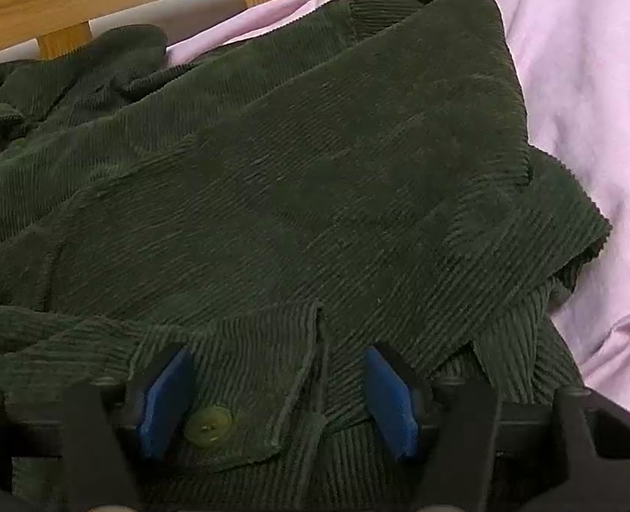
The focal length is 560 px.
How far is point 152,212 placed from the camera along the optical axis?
0.25m

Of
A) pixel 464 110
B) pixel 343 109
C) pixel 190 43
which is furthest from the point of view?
pixel 190 43

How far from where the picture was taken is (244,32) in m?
0.41

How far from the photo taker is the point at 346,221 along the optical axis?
8.17 inches

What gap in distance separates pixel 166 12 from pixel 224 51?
12.9 centimetres

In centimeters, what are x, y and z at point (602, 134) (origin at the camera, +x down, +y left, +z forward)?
(-4.7, -11.6, 20.2)

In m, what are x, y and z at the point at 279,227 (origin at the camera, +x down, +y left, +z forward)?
(-0.011, 0.014, 0.221)

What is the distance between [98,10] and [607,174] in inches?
16.17

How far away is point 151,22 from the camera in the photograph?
1.423 feet

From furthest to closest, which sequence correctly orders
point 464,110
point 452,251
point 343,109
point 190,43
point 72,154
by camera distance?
1. point 190,43
2. point 72,154
3. point 343,109
4. point 464,110
5. point 452,251

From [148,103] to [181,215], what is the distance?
9.7 cm

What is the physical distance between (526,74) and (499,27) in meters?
0.03

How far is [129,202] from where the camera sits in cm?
25.5

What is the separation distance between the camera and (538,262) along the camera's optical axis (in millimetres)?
157

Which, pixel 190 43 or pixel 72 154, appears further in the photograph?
pixel 190 43

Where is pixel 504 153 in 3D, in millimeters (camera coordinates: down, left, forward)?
(-34, -65, 184)

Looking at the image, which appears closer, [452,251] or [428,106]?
[452,251]

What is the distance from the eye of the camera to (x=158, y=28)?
400 mm

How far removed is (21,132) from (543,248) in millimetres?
322

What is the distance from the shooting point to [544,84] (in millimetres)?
234

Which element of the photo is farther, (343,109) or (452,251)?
(343,109)

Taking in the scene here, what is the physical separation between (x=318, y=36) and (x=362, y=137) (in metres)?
0.11

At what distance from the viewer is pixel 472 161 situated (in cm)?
18.9
